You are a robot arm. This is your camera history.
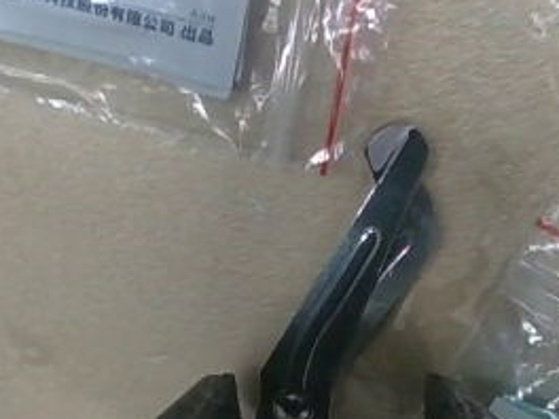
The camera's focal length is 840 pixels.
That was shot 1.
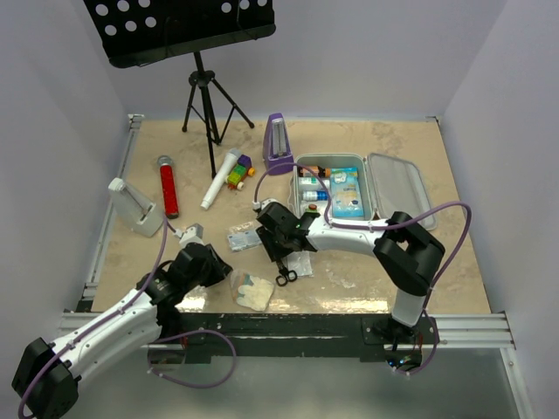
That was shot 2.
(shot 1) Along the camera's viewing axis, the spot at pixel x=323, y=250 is 14.7 cm out.
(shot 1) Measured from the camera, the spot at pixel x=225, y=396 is 13.0 cm away.
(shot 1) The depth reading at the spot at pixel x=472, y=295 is 14.5 cm.
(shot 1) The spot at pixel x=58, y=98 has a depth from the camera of 14.5 cm.
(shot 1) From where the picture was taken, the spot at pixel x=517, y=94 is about 13.4 cm away.
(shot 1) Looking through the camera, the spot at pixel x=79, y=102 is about 14.5 cm away.
